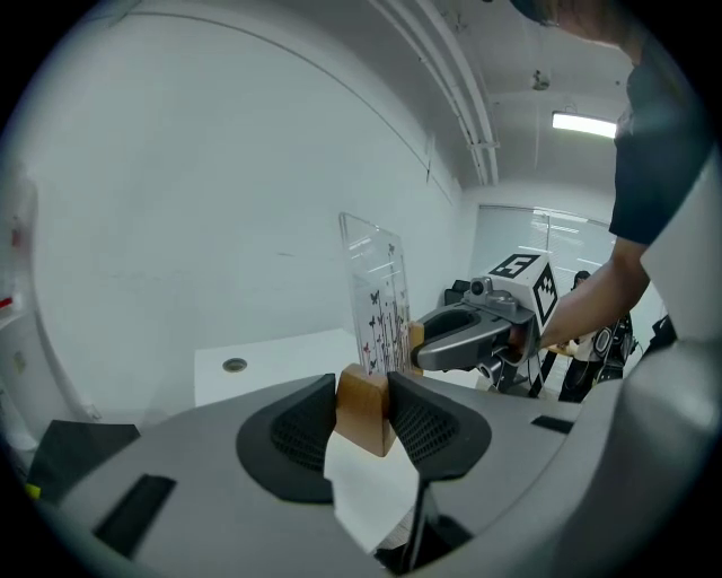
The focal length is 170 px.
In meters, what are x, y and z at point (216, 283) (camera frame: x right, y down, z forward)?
(-0.558, -0.029, 0.543)

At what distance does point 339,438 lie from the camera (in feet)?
0.873

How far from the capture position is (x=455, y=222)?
7.256 feet

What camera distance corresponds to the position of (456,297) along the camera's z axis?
2.257 metres

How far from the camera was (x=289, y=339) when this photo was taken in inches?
24.08

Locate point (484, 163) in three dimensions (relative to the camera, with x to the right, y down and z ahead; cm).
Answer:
(165.2, -171.5, 165.8)

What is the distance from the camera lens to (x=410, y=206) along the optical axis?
132.0 cm

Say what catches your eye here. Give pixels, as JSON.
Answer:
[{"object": "pane", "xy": [377, 304]}]

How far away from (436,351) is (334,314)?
90.3 centimetres

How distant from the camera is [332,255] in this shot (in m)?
0.903

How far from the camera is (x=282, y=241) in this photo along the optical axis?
70.1 centimetres

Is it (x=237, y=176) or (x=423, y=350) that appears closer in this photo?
(x=423, y=350)

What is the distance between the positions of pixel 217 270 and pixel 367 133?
3.705 feet

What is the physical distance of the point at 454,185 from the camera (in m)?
2.052

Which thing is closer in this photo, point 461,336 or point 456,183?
point 461,336

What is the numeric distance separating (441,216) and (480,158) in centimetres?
100.6

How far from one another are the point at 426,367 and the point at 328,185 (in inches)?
36.08

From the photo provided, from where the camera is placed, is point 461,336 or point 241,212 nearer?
point 461,336
